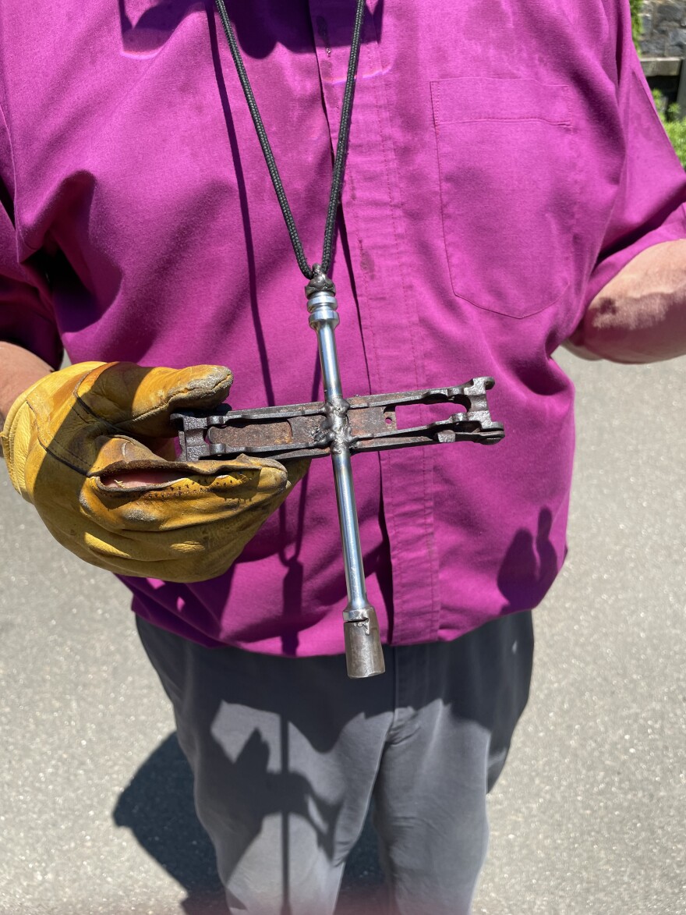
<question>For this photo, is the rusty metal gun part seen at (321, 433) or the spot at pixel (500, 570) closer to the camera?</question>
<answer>the rusty metal gun part seen at (321, 433)</answer>
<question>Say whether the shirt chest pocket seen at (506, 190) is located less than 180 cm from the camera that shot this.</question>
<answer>yes</answer>
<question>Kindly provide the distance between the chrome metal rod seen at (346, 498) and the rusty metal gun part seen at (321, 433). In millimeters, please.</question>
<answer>38 mm</answer>
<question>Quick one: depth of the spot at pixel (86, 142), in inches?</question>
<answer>30.1 in</answer>
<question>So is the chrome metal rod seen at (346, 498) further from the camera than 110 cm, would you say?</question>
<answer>no</answer>
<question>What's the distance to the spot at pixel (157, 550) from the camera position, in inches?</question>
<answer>28.9 in</answer>
